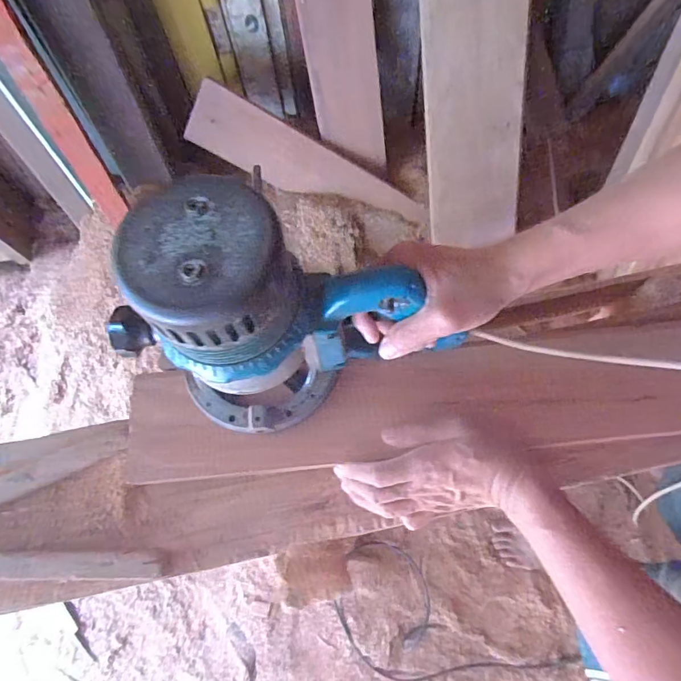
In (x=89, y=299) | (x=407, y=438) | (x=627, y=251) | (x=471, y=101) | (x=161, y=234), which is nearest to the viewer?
(x=161, y=234)

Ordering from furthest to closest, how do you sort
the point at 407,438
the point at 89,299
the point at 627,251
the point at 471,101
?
the point at 89,299
the point at 471,101
the point at 407,438
the point at 627,251

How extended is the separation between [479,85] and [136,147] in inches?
28.68

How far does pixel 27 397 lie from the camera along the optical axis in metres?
1.15

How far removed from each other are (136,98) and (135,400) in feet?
2.54

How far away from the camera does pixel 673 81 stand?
0.78 m

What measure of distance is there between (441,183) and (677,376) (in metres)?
0.76

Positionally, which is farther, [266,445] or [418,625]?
[418,625]

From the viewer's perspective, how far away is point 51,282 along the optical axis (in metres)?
1.17

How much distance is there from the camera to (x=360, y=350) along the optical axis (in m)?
0.43

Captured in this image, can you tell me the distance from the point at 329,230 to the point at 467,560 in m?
0.85

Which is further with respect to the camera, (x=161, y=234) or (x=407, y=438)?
(x=407, y=438)

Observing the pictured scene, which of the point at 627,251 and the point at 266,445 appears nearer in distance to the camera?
the point at 627,251

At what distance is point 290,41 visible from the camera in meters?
1.04

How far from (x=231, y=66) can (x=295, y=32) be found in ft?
0.53

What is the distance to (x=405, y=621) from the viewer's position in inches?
40.17

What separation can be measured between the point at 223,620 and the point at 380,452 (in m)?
0.83

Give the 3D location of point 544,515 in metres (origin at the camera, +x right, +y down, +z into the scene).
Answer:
(0.157, 0.135, 0.352)

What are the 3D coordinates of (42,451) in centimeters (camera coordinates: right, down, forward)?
(-29.8, 11.1, 45.6)

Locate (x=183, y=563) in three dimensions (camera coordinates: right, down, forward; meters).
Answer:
(-0.144, 0.205, 0.418)

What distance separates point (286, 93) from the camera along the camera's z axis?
3.693ft

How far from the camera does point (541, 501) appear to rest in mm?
362

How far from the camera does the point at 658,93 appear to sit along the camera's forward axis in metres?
0.82
